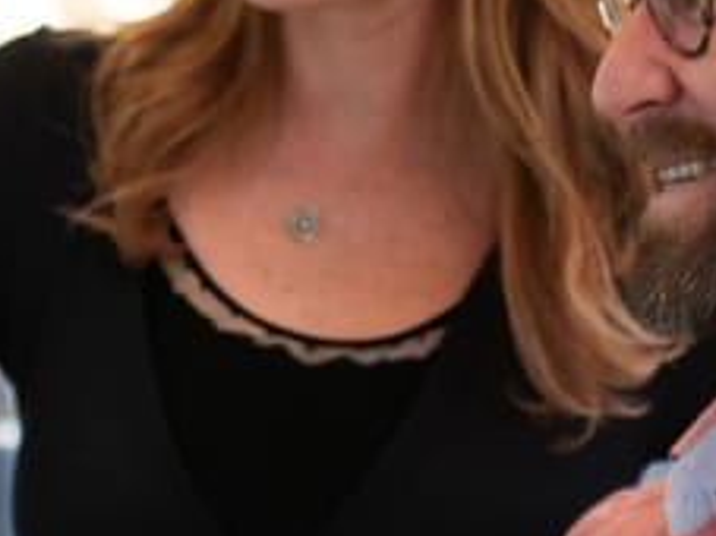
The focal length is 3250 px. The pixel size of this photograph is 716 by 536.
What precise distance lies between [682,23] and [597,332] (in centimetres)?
35

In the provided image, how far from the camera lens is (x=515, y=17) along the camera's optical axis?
75.9 inches

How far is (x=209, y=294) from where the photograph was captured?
1.89 metres

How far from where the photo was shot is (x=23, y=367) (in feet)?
6.38

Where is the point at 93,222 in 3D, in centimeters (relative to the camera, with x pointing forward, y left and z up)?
(189, 15, 3)

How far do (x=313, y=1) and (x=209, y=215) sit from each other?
0.15 m

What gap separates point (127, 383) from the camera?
1858 millimetres

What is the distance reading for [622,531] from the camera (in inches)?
65.5

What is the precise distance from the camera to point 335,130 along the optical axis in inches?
78.2

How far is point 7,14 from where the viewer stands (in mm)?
11075

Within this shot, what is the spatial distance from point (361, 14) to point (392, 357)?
0.73ft

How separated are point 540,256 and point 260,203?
0.19 metres

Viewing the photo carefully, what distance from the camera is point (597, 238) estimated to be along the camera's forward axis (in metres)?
1.87

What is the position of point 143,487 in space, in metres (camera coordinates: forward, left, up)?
(1.81, 0.12, -0.12)

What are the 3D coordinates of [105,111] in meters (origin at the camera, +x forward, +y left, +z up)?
(1.95, 0.15, 0.09)

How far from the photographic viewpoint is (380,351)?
6.09 feet

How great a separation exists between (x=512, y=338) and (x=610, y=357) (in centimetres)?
6

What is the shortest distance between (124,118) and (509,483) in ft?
1.10
